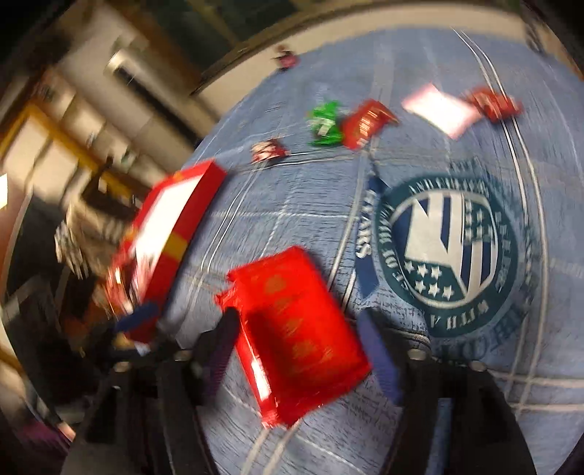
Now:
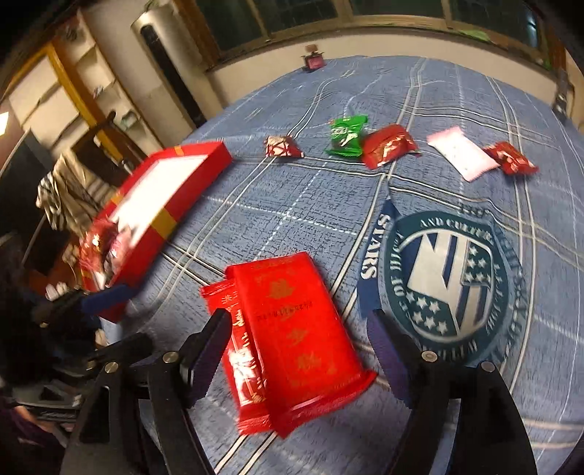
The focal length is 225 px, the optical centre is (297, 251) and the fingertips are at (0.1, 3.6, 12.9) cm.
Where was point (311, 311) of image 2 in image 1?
[305, 300]
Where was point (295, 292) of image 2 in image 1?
[289, 285]
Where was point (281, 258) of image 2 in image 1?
[276, 254]
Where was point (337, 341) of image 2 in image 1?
[332, 325]
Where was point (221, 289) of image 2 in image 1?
[231, 294]
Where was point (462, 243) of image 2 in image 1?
[456, 201]
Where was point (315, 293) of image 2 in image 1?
[308, 282]
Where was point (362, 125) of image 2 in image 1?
[338, 109]
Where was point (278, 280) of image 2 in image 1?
[272, 276]
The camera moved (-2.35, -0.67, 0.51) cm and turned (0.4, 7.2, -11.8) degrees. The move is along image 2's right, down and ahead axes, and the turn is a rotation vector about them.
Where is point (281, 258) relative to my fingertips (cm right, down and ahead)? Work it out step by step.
In image 1: (276, 254)
Lens distortion: small
With the camera's turn undone = (276, 254) rotated by (-0.4, -7.2, 11.8) degrees = (247, 248)
Disparity in x = 247 − 281 = -34 px
Pixels from centre = 247 − 297 = -50 px
Depth = (focal length × move right − pixels from centre × move ahead) ÷ disparity = (225 × (-2.35) − (-50) × 0.51) ÷ (-34) = (-528.75 − (-25.5)) ÷ (-34) = -503.25 ÷ (-34) = 14.8 cm
Right of the camera = (x − centre x) × depth ÷ focal length = (281 − 297) × 14.8 ÷ 225 = -1.1 cm
Down from the camera = (y − centre y) × depth ÷ focal length = (258 − 251) × 14.8 ÷ 225 = 0.5 cm
Offset = (right, down, depth) − fingertips = (-1.1, 0.5, 14.8) − (0.1, 3.6, 12.9) = (-1.2, -3.1, 1.9) cm
Between the fingers? no
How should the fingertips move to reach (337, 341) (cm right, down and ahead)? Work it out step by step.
In image 1: (332, 325)
Lens distortion: small
With the camera's turn undone = (332, 325) rotated by (-0.4, -7.2, 11.8) degrees = (288, 329)
Disparity in x = 288 − 337 = -49 px
Pixels from centre = 288 − 297 = -9 px
Depth = (focal length × move right − pixels from centre × move ahead) ÷ disparity = (225 × (-2.35) − (-9) × 0.51) ÷ (-49) = (-528.75 − (-4.59)) ÷ (-49) = -524.16 ÷ (-49) = 10.7 cm
Right of the camera ≈ 2.0 cm
Down from the camera ≈ 4.6 cm
Offset = (right, down, depth) − fingertips = (2.0, 4.6, 10.7) − (0.1, 3.6, 12.9) = (1.9, 1.0, -2.2) cm
Between the fingers? yes
